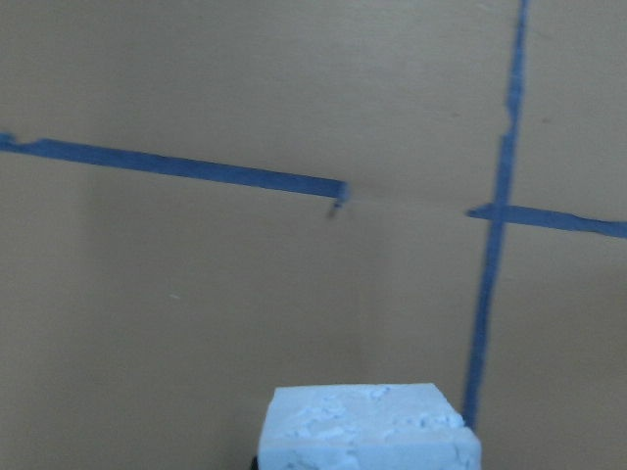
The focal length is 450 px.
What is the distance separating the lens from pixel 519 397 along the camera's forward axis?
0.26 meters

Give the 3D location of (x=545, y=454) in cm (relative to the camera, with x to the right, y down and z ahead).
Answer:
(13.4, 12.9, 26.3)

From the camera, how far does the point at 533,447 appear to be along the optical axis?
10.32 inches

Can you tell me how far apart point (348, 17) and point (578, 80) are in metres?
0.14

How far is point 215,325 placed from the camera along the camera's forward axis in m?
0.25

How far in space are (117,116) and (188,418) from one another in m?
0.17

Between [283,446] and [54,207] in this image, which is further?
[54,207]

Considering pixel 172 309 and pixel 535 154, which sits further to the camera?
pixel 535 154

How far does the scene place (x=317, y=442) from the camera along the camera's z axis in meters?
0.12

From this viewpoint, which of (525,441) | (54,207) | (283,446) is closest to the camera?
(283,446)

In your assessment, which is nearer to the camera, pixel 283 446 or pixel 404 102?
pixel 283 446

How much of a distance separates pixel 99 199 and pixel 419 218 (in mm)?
177

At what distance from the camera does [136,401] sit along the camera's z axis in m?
0.24

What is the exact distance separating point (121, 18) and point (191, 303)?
16.0 centimetres

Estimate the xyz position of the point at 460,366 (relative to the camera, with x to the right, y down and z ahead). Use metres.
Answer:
(0.084, 0.076, 0.259)

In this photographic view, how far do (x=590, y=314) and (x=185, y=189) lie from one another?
246mm

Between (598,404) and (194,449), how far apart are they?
23.4cm

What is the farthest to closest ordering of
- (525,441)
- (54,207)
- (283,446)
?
1. (525,441)
2. (54,207)
3. (283,446)

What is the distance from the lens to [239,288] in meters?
0.25

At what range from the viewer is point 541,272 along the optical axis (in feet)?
0.87

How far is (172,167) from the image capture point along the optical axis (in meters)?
0.25

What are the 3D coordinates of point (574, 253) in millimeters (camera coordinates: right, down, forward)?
(154, 12, 268)

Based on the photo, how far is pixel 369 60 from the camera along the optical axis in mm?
259
